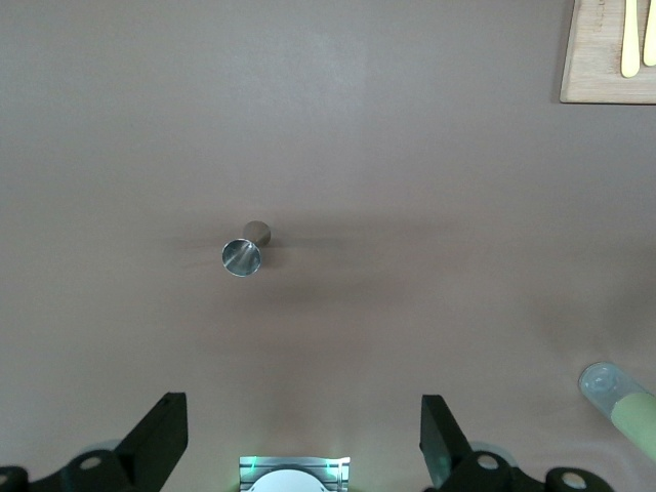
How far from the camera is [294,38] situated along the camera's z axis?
20.21 inches

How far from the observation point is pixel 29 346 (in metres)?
0.63

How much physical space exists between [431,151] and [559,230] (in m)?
0.23

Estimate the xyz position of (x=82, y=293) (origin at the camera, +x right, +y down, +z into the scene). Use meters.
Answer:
(-0.382, 0.066, 0.604)

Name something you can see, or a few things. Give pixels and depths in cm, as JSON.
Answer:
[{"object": "metal jigger", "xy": [243, 252], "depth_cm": 47.6}]

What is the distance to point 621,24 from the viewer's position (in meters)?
0.50

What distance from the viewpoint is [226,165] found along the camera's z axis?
55.7cm

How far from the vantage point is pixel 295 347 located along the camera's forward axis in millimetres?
641

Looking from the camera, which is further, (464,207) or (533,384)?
(533,384)

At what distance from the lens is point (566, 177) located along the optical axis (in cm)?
57.4

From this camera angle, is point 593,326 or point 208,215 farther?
point 593,326

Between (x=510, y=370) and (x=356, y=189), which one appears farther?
(x=510, y=370)

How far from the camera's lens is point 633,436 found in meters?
0.57

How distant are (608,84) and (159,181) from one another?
0.62 meters

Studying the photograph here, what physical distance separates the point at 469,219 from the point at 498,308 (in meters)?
0.16

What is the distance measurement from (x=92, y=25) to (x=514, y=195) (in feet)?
2.01

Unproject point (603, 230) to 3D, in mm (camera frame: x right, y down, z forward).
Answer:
(412, -31, 598)

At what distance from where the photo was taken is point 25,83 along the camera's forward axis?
51.9cm
